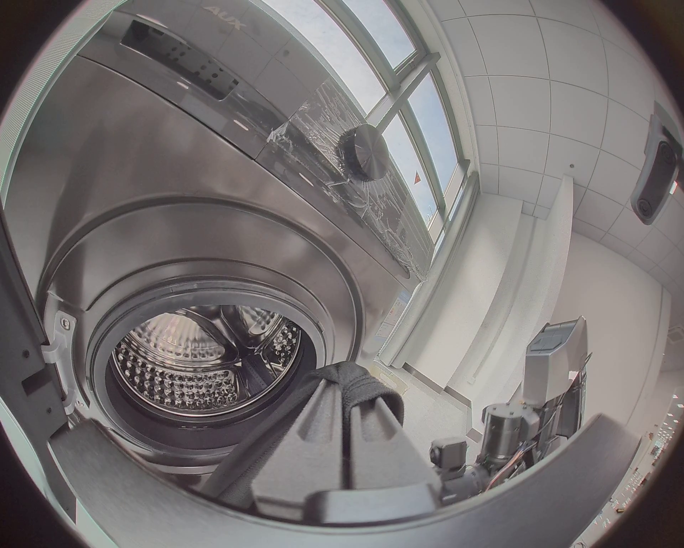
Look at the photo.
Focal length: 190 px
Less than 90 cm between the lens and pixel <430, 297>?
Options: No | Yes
No
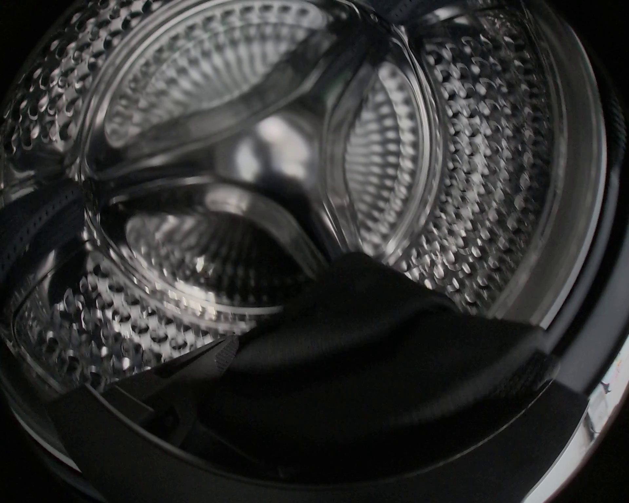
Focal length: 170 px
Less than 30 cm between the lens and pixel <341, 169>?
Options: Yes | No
Yes
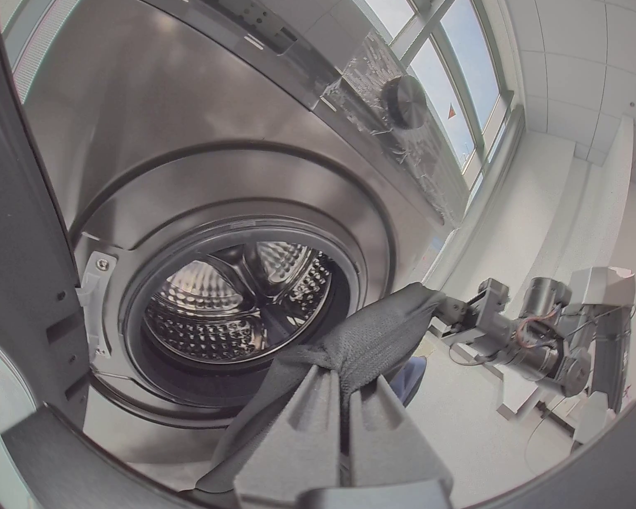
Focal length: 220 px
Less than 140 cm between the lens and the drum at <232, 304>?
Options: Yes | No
Yes
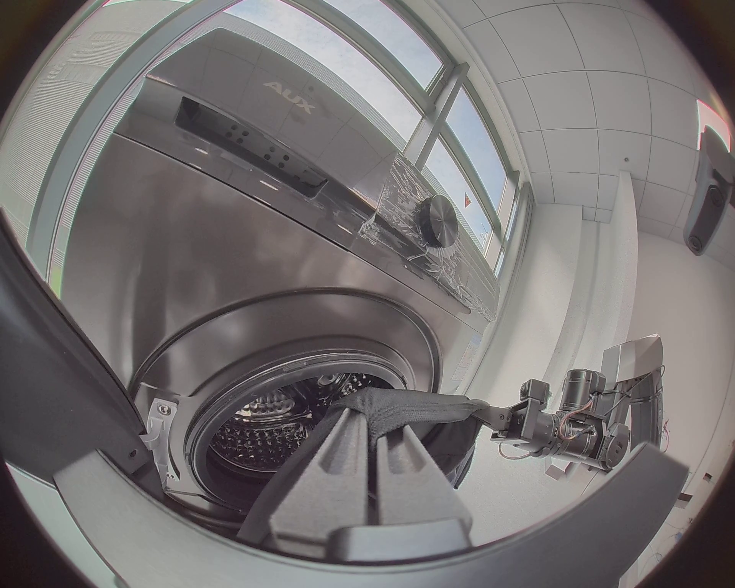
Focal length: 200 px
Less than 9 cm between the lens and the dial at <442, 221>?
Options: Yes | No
No
